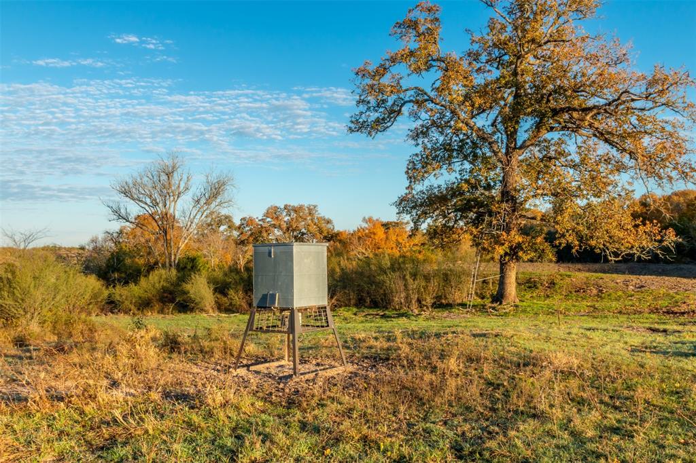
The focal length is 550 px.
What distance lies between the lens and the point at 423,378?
7.39 m

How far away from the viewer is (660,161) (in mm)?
16516

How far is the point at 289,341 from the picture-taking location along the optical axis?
9.79m

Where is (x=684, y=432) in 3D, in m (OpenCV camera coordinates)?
(3.41, 2.04, 5.56)

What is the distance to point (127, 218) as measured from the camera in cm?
3825

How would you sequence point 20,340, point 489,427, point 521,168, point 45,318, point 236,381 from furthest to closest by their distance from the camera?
1. point 521,168
2. point 45,318
3. point 20,340
4. point 236,381
5. point 489,427

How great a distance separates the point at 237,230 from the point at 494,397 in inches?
1630

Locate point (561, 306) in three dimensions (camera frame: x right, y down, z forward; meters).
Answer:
(7.10, 2.50, 18.31)

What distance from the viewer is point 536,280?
2173cm

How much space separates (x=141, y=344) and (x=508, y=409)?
232 inches

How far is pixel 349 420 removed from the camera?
5.91 metres

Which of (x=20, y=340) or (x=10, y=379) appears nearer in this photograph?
(x=10, y=379)

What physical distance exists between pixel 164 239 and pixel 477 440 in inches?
1504

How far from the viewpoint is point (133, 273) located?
28.4m

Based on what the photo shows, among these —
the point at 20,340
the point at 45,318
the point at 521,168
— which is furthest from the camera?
the point at 521,168

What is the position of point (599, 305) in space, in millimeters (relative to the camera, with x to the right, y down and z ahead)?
(8295, 2451, 18094)

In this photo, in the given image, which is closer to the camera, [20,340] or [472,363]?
[472,363]

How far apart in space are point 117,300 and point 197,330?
475 inches

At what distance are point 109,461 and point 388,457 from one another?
8.56 ft

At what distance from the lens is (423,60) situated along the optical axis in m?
17.6

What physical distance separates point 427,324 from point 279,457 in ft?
29.8

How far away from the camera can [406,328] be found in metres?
12.2

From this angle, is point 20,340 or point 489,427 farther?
point 20,340
